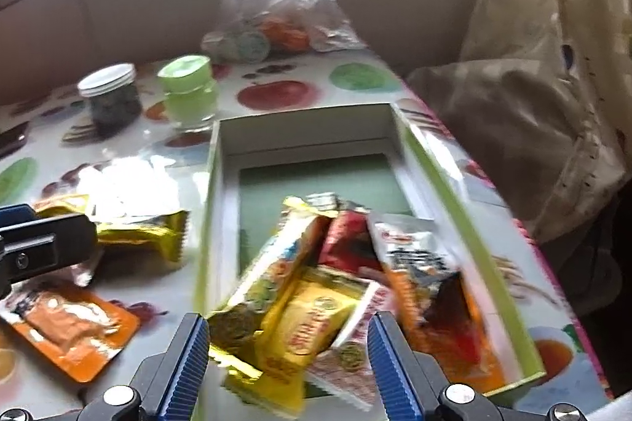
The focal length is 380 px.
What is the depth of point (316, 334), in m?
0.17
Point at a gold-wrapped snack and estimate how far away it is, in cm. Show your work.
Position in the image: (278, 263)
Edge pixels: (249, 265), (286, 289)
Apparent size = √((286 − 249)² + (289 − 265)²) = 44 px
Real size ≈ 2.2 cm
Distance from the camera = focal length × real size ÷ apparent size = 380 × 2.2 ÷ 44 = 19.0 cm
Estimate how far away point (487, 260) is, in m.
0.17
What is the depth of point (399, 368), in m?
0.09
